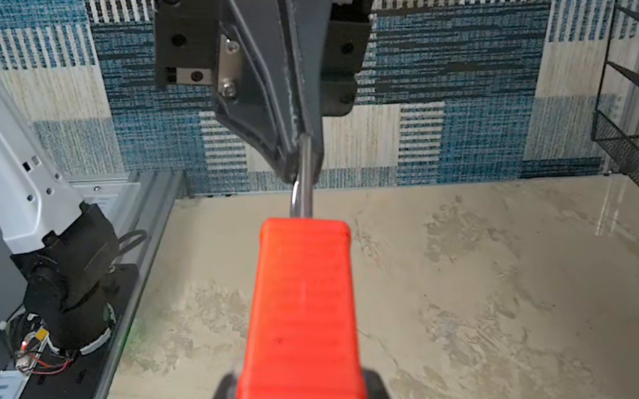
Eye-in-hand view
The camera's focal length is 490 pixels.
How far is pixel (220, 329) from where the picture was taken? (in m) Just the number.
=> 0.566
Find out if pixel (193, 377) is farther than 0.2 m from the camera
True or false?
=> true
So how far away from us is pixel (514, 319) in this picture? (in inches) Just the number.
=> 22.3
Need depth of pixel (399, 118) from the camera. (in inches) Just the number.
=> 30.7
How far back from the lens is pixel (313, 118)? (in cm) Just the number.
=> 16.4
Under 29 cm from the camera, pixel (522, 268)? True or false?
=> false
